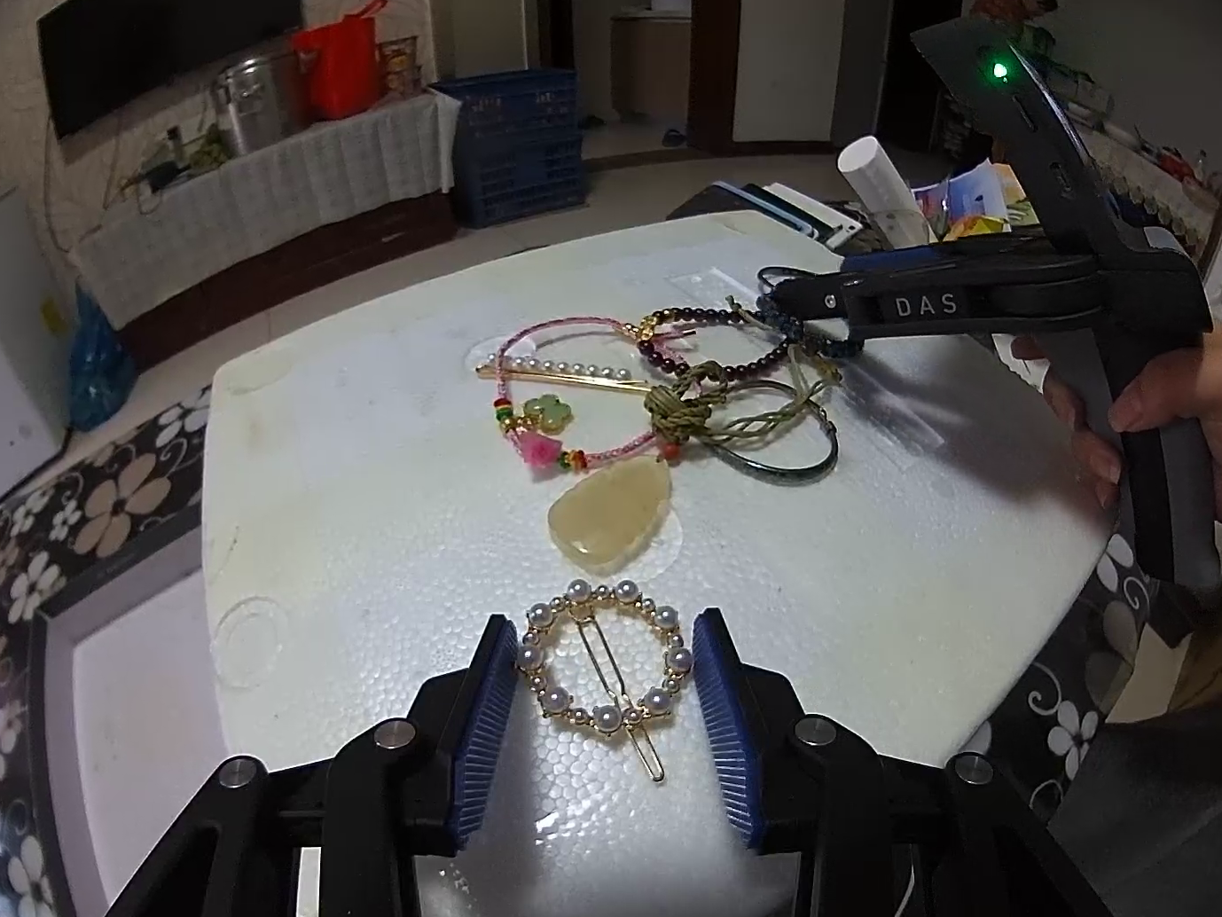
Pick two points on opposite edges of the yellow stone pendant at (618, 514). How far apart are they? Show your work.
Actual size ≈ 2.6 cm
Opposite edges: (587, 476), (643, 545)
Size in the image = sqrt((643 - 587)^2 + (545 - 476)^2) = 89 px
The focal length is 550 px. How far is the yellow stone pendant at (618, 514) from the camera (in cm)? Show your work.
Depth = focal length * actual size / size in the image = 550 * 2.6 / 89 = 16.1 cm
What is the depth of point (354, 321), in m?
0.233
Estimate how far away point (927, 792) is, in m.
0.063
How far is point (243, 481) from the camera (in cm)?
16.7
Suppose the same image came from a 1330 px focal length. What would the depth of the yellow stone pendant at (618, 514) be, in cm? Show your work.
Depth = focal length * actual size / size in the image = 1330 * 2.6 / 89 = 38.9 cm
